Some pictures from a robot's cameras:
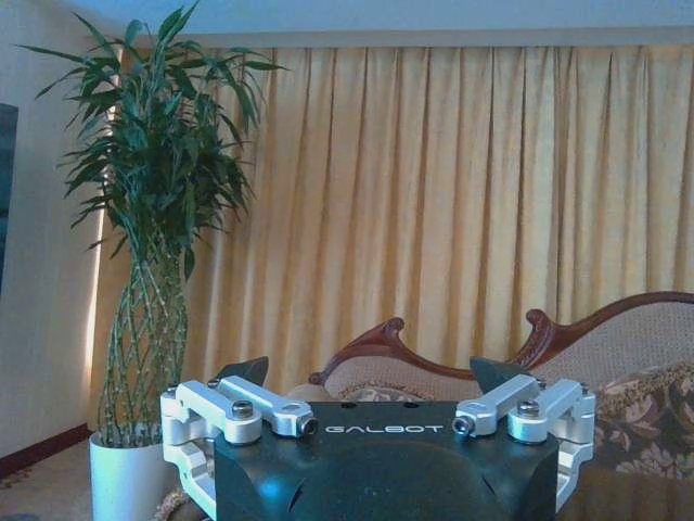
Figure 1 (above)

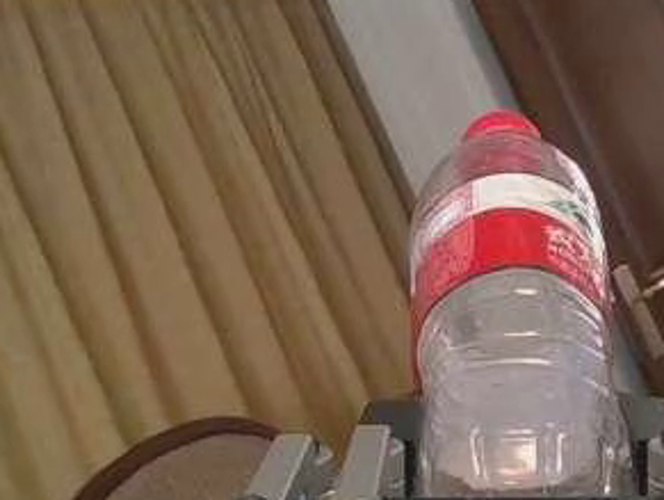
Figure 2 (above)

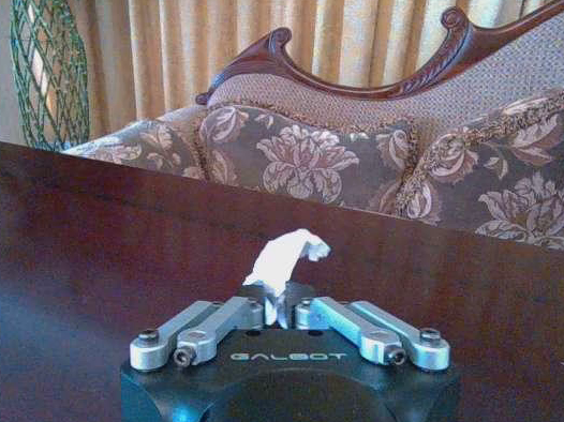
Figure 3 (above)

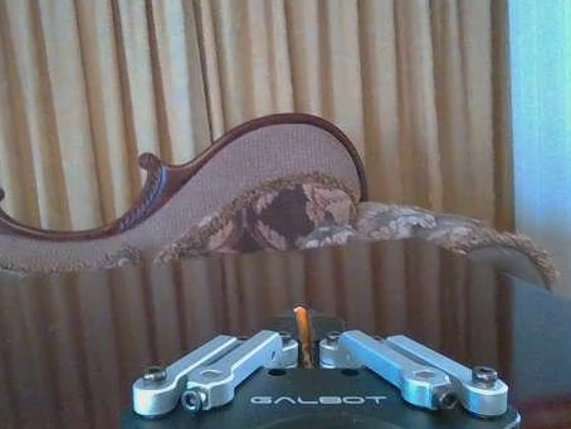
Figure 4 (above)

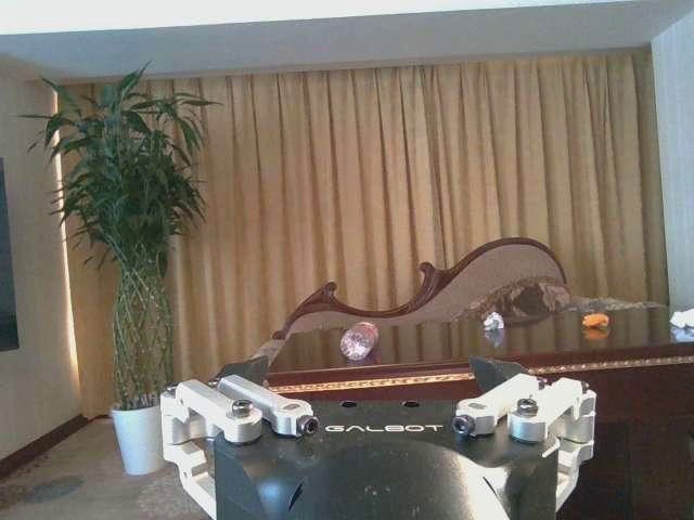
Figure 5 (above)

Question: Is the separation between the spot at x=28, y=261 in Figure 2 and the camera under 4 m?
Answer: yes

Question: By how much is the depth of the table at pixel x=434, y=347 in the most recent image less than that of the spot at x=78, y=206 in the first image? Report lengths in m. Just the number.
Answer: 1.39

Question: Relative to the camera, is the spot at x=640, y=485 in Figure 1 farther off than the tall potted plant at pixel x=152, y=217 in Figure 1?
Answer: no

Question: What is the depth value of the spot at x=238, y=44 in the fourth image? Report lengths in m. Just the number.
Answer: 2.33

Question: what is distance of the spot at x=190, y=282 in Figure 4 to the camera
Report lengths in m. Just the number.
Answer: 0.56

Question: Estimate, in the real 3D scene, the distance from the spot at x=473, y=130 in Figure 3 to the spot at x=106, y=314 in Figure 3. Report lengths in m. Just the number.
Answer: 1.15

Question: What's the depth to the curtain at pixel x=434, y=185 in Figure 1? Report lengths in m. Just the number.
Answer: 2.29

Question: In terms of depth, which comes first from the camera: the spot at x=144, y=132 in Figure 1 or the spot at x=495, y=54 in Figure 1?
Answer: spot at x=144, y=132 in Figure 1

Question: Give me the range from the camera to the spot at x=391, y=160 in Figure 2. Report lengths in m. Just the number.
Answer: 3.06

